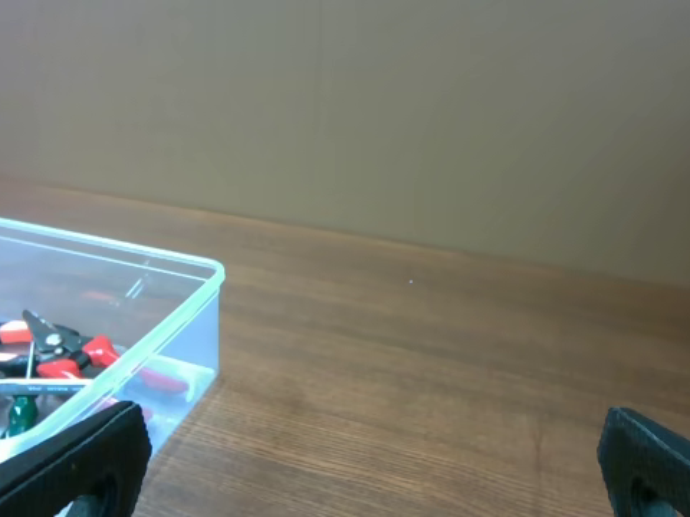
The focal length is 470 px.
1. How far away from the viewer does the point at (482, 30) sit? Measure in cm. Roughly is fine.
52 cm
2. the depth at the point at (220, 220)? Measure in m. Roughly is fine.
0.68 m
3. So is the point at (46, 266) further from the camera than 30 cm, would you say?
yep
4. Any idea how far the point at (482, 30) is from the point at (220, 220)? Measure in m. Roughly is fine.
0.42 m
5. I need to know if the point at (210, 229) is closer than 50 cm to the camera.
nope
